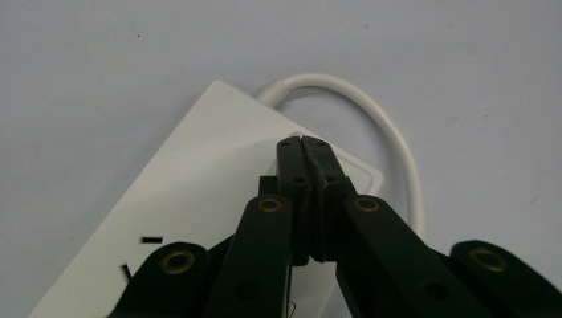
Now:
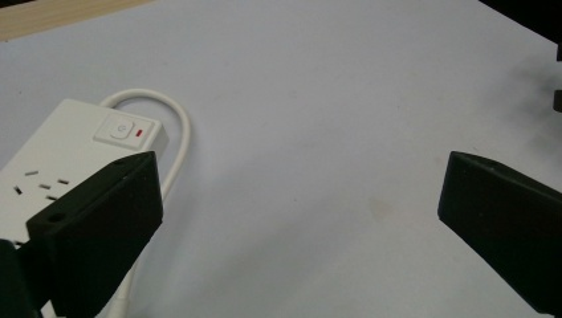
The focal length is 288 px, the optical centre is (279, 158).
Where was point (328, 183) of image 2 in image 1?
out of view
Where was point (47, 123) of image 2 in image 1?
[183, 128]
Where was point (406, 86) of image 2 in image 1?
out of view
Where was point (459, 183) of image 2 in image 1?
on the gripper
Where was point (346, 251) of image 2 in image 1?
out of view
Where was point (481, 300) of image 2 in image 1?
out of view
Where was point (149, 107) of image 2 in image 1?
[336, 114]
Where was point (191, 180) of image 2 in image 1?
hidden
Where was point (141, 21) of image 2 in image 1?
out of view
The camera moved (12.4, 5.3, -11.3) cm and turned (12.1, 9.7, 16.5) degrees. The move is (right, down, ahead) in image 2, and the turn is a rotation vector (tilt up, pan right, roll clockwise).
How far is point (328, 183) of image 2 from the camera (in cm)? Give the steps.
Match in image 1: out of view, so can't triangulate
Estimated depth ~ 24.6 cm
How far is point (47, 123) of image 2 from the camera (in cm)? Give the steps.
Match in image 1: (183, 128)
Lens distortion: small
Corrected for the turn = (183, 128) rotated by (-12.1, -9.7, -16.5) degrees = (128, 227)
Disparity in y = 227 - 123 = 104 px
Pixels from centre = 227 - 158 = 69 px
Depth = (focal length * move down - pixels from centre * move ahead) / disparity = (288 * 5.3 - 69 * (-11.3)) / 104 = (1526.4 - (-779.7)) / 104 = 2306.1 / 104 = 22.2 cm
